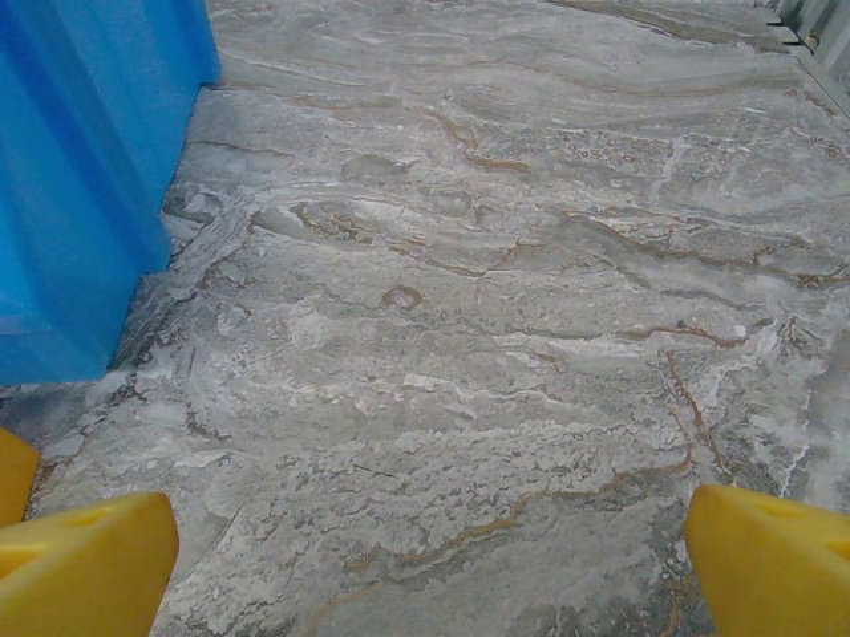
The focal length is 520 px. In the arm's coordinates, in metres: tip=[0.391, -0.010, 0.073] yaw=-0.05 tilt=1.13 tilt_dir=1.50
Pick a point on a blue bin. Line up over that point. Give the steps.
Blue bin: pixel (72, 72)
Where the gripper would land: (429, 586)
Error right in the image ≈ -0.092 m
Error up in the image ≈ 0.106 m
Image right, in the arm's axes = (cos(yaw), sin(yaw)) = (cos(-0.05), sin(-0.05)) = (0.999, -0.050)
Image up, in the arm's axes = (-sin(yaw), cos(yaw)) = (0.050, 0.999)
Move = error right × image right + error up × image up = -0.092 × (0.999, -0.050) + 0.106 × (0.050, 0.999) = (-0.087, 0.110) m
Target = tip + move = (0.391, -0.010) + (-0.087, 0.110) = (0.304, 0.100) m
Length of the move = √((-0.087)² + 0.110²) = 0.140 m
Lined up to begin with (within 0.02 m)? 0.140 ≥ 0.02, so no
